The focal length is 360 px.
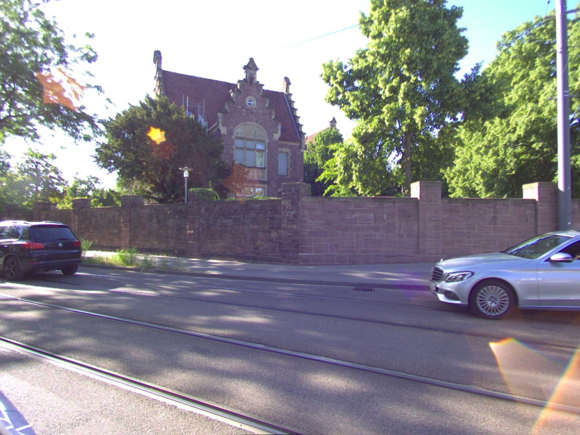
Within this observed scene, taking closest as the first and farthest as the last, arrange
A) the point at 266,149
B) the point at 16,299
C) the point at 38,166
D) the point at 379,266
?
the point at 16,299 < the point at 379,266 < the point at 266,149 < the point at 38,166

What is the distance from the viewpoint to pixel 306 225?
12.2 meters

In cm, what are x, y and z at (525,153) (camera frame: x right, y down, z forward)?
(2161, -576, 3381)

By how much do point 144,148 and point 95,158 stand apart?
2.98 m

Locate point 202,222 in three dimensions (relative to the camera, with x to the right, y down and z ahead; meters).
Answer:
(-3.58, 0.21, 14.77)

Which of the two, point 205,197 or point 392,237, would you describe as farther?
point 205,197

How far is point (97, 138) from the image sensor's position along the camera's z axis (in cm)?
2126

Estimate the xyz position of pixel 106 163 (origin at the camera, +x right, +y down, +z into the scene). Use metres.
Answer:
(-11.54, -3.31, 22.41)

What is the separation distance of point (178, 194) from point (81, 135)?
656cm

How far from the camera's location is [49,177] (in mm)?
46178

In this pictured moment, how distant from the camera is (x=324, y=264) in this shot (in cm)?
1210

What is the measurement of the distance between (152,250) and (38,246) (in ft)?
22.7

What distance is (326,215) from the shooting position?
12233 mm

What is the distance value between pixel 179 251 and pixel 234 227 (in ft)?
10.7

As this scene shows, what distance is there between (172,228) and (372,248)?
28.5ft

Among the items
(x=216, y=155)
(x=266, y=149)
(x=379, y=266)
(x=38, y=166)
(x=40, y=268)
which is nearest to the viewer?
(x=40, y=268)

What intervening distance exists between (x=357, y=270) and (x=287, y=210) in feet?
10.4

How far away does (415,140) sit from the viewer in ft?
65.2

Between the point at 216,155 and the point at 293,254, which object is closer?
the point at 293,254

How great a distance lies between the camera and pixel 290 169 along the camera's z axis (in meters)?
42.6

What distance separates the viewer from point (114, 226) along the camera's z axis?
1810cm

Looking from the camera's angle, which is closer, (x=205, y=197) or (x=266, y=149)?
(x=205, y=197)

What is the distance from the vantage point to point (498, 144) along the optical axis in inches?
1248
